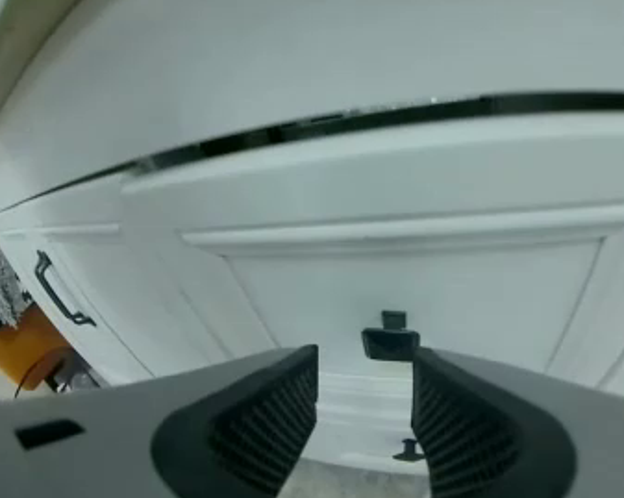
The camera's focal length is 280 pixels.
> Is it the surface at <443, 336> or the surface at <186, 97> that's closer to the camera?
The surface at <186, 97>
> What's the depth to the drawer at <504, 267> (cm)? Roughly is fine.
11 cm
> What's the depth of the surface at <552, 6> in this frame (cm)? Roughly is fine.
4 cm
> the camera and the surface at <571, 47> less than 2.3 cm apart?
Nope
